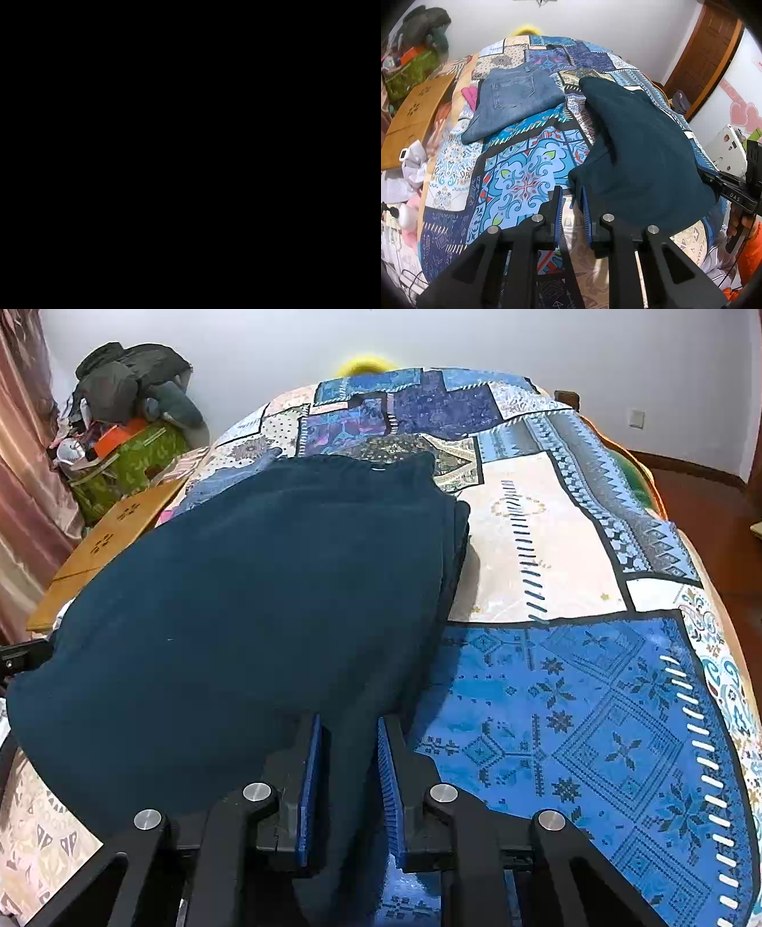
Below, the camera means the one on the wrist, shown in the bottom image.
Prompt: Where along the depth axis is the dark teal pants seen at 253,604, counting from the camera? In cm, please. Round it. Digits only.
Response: 16

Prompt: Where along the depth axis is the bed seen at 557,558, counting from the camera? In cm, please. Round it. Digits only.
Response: 24

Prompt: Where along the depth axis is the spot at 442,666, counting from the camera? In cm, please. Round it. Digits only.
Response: 20

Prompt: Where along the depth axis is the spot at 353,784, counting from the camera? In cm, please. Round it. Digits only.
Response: 11

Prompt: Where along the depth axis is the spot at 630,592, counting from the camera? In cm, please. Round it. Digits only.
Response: 20

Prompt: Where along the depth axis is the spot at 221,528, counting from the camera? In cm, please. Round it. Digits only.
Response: 20

